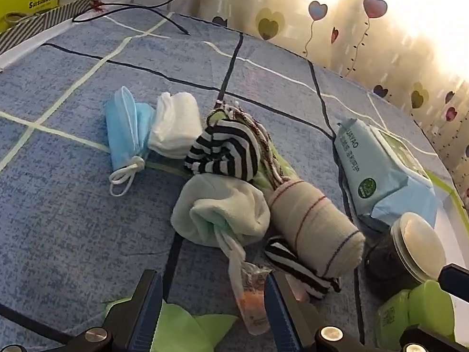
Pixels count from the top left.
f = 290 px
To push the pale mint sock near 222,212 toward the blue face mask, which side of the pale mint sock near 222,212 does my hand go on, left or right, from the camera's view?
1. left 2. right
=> 2.
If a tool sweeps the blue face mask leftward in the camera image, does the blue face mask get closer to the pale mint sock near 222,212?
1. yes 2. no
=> 2.
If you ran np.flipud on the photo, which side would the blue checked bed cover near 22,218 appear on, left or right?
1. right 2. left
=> 2.
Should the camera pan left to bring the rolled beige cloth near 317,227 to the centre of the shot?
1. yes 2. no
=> 2.
